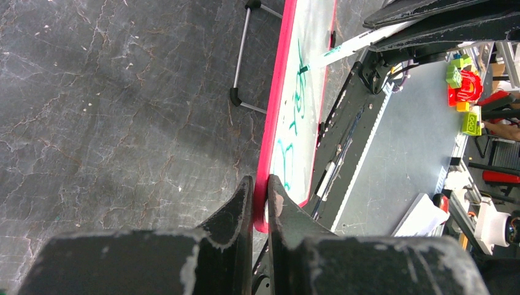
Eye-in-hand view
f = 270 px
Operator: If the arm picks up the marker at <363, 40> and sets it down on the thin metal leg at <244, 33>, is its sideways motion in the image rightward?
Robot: No.
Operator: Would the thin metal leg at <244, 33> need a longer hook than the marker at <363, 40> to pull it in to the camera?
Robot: Yes.
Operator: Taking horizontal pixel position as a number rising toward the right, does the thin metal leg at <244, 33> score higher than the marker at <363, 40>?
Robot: No.
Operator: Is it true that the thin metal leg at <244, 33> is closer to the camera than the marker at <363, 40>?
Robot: No.
